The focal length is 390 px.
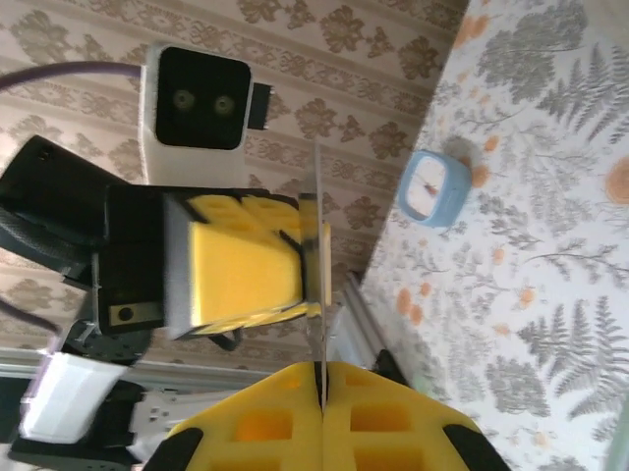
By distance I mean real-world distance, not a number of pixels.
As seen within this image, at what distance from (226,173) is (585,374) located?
0.308 m

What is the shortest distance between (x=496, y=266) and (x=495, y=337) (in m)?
0.073

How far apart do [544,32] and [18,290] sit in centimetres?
87.2

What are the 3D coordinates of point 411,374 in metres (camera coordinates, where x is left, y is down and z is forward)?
(-0.126, 0.186, 0.512)

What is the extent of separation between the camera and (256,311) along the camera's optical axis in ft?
0.381

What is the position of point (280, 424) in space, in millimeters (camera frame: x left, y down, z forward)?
(7, 35, 71)

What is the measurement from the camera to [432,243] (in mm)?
525

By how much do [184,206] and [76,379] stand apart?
277 mm

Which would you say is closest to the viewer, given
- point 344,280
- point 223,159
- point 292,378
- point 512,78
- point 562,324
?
point 292,378

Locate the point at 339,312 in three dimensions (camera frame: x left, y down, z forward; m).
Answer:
(-0.045, 0.157, 0.782)

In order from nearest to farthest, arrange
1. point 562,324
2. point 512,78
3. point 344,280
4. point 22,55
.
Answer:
point 562,324 < point 512,78 < point 22,55 < point 344,280

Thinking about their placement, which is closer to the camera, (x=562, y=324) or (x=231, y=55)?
(x=562, y=324)

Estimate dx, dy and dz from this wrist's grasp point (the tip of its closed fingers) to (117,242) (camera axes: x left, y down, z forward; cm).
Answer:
(8.8, -3.2, 7.3)

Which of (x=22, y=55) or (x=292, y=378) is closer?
(x=292, y=378)

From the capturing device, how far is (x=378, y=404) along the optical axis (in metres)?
0.070

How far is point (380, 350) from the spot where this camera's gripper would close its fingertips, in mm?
525

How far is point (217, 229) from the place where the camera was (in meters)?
0.118

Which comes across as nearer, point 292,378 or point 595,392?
point 292,378

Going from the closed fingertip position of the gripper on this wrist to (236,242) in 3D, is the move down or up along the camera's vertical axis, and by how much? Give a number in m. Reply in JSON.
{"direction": "up", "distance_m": 0.033}

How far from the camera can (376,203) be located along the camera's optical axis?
728 mm

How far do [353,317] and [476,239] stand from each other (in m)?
0.330

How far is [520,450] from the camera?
0.336 meters

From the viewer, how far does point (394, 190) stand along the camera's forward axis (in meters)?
0.725

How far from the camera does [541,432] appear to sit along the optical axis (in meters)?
0.321

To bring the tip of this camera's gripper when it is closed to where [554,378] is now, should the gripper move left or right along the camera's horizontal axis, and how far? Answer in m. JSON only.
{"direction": "right", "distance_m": 0.198}

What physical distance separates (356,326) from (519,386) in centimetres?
36.8

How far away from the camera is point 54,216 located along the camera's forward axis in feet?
0.689
